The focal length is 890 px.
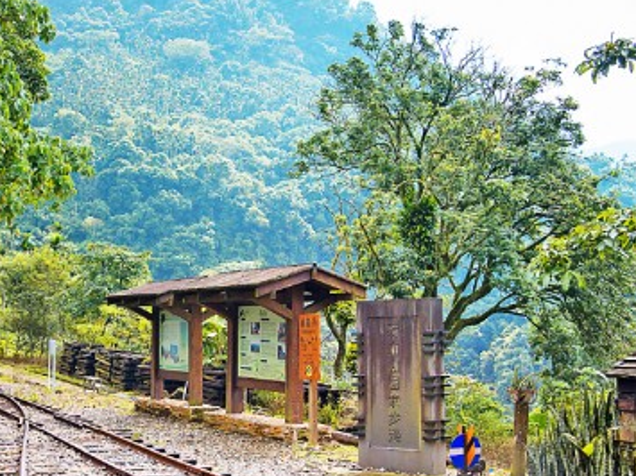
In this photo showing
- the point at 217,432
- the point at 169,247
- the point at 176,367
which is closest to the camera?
the point at 217,432

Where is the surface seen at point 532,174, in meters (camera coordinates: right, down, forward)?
(5.46, -1.62, 24.54)

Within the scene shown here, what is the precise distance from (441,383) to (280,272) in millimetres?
4616

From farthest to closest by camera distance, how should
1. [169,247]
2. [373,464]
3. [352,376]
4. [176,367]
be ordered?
[169,247], [352,376], [176,367], [373,464]

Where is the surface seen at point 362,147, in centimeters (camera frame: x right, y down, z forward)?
(116, -248, 2530)

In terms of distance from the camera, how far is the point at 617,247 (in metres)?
9.12

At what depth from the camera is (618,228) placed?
866cm

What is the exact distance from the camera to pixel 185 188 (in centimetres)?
7846

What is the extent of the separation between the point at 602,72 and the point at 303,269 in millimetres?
7421

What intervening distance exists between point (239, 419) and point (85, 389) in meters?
12.8

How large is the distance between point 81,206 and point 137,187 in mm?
5496

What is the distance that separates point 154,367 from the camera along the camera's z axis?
20106 millimetres

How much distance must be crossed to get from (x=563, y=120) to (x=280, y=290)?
12.6m

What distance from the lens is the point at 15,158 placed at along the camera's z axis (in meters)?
15.9

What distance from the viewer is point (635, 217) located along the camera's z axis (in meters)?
8.57

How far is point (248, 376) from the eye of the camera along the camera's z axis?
17230mm

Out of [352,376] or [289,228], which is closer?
[352,376]

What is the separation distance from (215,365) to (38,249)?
1720 cm

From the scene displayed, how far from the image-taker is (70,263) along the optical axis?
3974cm

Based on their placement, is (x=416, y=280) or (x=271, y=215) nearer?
(x=416, y=280)

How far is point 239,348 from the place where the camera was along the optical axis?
17.5m

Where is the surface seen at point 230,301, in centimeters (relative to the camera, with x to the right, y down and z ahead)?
(-169, 122, 1694)
